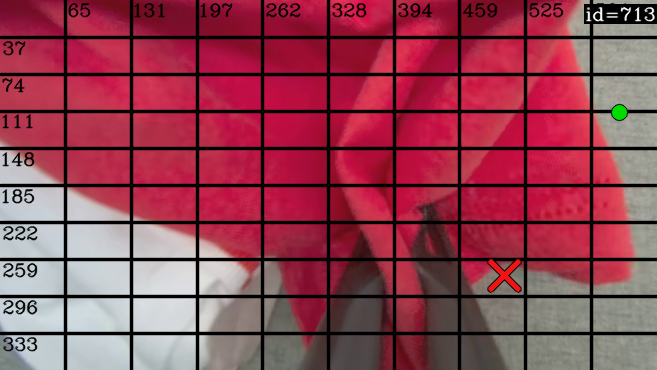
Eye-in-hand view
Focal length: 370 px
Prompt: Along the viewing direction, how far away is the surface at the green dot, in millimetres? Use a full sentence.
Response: The surface at the green dot sits 104 mm from the camera.

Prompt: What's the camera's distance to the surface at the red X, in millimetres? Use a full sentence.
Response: The camera sees the surface at the red X at a depth of 95 mm.

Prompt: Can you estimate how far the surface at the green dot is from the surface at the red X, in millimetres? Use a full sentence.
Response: The vector from the surface at the red X to the surface at the green dot has a length of 67 mm.

